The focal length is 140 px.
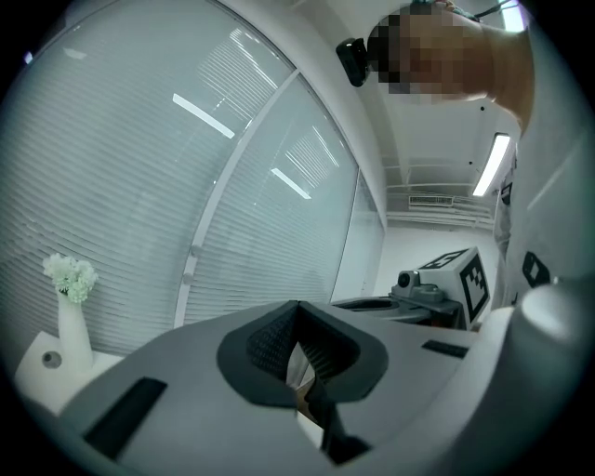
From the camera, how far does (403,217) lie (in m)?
2.637

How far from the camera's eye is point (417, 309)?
10.2cm

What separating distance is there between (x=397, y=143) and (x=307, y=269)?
2811mm

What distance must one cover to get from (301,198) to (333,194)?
13.83 inches

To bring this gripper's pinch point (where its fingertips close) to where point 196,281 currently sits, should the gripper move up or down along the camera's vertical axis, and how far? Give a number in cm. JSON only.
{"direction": "down", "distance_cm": 9.6}

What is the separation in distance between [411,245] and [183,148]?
365.1cm

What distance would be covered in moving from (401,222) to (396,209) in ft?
1.132

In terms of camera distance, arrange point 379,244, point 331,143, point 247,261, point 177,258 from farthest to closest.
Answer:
point 379,244 → point 331,143 → point 247,261 → point 177,258

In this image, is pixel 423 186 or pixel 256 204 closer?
pixel 256 204

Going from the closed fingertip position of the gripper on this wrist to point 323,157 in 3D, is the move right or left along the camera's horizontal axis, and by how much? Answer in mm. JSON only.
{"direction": "right", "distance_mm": 167}

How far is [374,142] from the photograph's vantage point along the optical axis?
1878 millimetres

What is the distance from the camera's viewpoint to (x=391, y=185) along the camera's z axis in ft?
9.087

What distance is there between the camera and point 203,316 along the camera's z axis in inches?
16.14

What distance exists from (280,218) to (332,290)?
0.799 m

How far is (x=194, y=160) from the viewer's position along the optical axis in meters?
0.352

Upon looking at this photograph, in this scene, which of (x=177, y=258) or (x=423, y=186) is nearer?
(x=177, y=258)

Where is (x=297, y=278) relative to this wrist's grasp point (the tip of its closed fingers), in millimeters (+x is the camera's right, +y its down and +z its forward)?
(-13, 183, 656)

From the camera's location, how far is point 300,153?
0.702 meters

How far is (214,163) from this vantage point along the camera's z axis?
1.315 ft

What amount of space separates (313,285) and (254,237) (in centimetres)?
55.3

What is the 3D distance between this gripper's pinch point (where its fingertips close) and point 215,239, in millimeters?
437

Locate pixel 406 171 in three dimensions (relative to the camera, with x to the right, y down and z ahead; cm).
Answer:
(229.4, -137.2, 236.0)

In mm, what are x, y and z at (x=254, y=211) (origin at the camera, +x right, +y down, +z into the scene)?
(-174, -99, 539)

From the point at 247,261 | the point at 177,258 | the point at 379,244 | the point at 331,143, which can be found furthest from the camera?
the point at 379,244

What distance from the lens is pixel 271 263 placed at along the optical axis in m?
0.628

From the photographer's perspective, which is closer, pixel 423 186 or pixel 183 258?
pixel 183 258

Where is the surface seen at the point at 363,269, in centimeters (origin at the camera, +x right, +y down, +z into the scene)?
(83.4, 42.0, 167.5)
